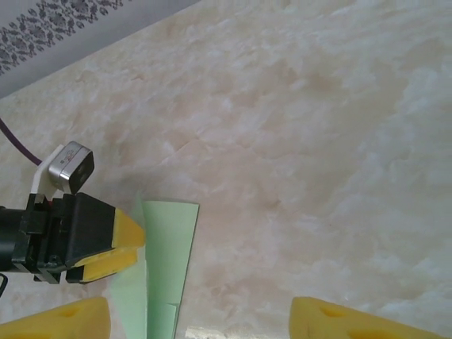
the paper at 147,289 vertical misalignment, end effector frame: down: 15 centimetres
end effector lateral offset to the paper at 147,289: left: 5 centimetres
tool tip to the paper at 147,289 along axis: 17 centimetres
